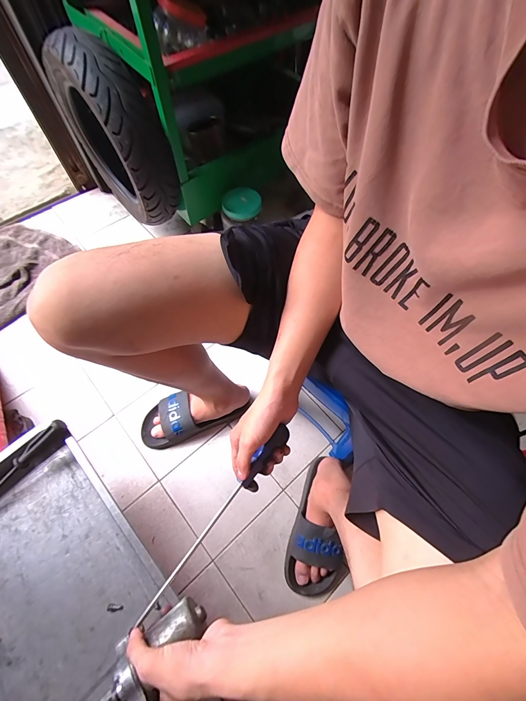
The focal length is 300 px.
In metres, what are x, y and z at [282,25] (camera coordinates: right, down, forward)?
(0.049, -0.807, 0.750)

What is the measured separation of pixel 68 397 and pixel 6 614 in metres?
0.44

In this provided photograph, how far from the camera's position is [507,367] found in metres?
0.24

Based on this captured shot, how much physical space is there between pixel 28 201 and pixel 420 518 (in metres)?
1.42

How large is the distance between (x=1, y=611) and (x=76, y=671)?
0.459 feet

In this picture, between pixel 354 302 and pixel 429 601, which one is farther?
pixel 354 302

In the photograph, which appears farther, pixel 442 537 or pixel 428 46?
pixel 442 537

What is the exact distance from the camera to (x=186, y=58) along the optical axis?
62.7cm

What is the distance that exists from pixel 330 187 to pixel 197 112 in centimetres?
70.5

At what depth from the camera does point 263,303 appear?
39.4 centimetres

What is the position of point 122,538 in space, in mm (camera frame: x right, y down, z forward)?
(-220, 293, 473)

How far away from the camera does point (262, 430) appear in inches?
14.53

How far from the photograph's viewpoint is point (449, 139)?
20.6cm

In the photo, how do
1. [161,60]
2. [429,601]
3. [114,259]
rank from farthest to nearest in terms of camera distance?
[161,60], [114,259], [429,601]

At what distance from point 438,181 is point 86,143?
0.95 meters

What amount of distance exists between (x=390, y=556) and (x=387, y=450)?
105 mm

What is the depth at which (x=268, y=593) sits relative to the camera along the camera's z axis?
600mm

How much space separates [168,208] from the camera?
0.79 meters

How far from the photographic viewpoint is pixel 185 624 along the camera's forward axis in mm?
328

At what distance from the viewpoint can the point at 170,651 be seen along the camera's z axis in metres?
0.30

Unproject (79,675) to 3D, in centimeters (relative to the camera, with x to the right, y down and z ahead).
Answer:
(-24.7, 43.8, 40.8)

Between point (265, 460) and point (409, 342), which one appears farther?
point (265, 460)

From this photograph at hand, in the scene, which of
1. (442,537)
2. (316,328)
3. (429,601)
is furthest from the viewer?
(316,328)
